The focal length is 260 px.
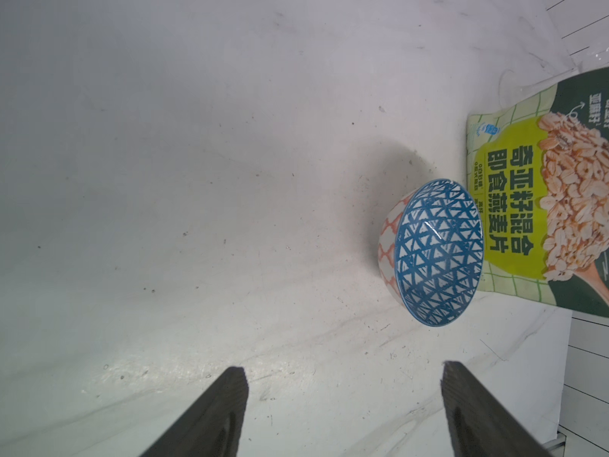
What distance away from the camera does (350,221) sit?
22.9 centimetres

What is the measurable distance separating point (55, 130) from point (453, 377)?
208 mm

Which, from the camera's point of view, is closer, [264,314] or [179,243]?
[179,243]

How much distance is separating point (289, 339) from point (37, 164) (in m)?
0.177

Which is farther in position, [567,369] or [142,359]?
[567,369]

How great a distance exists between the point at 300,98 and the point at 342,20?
80 mm

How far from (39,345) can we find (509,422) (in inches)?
8.07

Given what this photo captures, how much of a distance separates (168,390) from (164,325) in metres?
0.040

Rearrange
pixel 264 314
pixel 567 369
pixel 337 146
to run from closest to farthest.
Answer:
pixel 264 314 → pixel 337 146 → pixel 567 369

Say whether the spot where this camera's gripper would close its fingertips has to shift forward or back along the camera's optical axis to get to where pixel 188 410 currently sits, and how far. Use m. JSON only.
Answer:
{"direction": "back", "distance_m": 0.021}

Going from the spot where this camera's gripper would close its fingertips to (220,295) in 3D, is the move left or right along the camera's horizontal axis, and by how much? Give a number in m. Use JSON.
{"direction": "left", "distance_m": 0.066}

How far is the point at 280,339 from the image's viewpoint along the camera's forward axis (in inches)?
7.99

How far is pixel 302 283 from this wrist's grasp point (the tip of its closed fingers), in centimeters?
11.5

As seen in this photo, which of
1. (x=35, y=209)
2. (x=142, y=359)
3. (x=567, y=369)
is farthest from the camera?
(x=567, y=369)

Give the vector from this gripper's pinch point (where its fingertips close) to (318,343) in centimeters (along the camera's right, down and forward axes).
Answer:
(0.3, 4.2, 12.4)

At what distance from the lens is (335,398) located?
22.9 cm

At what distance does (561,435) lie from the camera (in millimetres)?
493

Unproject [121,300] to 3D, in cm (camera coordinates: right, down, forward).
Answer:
(-10.4, 3.9, 15.9)

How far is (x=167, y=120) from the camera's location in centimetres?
16.5

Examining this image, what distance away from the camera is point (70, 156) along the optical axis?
0.147 m

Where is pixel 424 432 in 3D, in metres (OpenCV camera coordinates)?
(0.141, 0.225, 0.287)

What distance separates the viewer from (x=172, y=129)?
0.166 metres

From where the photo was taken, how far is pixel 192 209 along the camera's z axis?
17.3cm

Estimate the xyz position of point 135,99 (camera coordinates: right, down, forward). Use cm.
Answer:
(-9.6, -6.9, 15.7)

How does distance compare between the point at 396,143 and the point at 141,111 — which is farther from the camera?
the point at 396,143

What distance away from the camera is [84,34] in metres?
0.147

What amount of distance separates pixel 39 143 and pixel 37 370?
0.353 feet
